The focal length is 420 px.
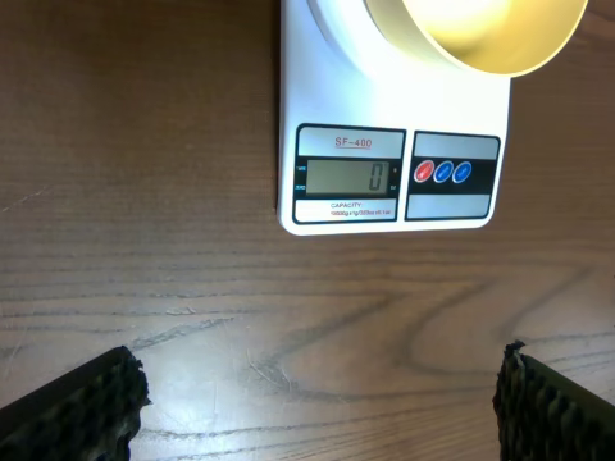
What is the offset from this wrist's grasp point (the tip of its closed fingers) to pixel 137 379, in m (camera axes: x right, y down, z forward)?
(-0.043, 0.002, 0.005)

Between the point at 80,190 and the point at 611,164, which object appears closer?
the point at 80,190

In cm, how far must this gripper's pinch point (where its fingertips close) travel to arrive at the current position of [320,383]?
18.7

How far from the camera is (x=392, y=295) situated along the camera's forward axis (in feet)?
0.920

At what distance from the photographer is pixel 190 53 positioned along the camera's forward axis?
0.713ft

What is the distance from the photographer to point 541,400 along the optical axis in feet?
0.277

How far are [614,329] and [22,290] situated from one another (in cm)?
45.5

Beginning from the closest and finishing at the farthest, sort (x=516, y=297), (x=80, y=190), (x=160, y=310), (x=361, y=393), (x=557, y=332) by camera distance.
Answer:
(x=80, y=190), (x=160, y=310), (x=361, y=393), (x=516, y=297), (x=557, y=332)

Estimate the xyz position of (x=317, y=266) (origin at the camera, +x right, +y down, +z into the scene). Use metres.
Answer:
(0.006, 0.023, 0.258)

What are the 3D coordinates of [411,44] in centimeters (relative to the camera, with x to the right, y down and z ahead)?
(4.7, -8.4, 18.5)

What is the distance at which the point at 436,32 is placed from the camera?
0.218 meters

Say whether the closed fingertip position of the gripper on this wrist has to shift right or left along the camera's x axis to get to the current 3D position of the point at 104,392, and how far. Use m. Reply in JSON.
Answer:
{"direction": "left", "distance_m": 0.046}

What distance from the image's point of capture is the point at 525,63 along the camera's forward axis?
7.66 inches

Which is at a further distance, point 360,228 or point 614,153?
point 614,153

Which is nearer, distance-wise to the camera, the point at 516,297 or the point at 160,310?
the point at 160,310

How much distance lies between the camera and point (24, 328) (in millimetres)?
209

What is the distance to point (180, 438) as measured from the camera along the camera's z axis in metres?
0.244

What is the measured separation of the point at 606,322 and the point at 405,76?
30.6cm

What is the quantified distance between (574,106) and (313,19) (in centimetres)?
22.9

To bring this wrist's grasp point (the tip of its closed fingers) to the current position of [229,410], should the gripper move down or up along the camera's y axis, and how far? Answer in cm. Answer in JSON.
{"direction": "down", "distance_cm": 7.5}

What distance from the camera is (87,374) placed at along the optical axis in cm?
8.5

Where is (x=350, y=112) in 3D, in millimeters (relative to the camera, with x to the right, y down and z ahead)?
(24, -65, 228)

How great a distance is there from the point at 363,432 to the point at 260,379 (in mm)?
89

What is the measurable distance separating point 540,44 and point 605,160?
191 mm

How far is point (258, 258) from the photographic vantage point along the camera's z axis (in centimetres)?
24.5

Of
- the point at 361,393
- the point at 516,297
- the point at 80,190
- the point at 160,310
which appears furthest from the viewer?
the point at 516,297

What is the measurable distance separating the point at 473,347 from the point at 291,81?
235 millimetres
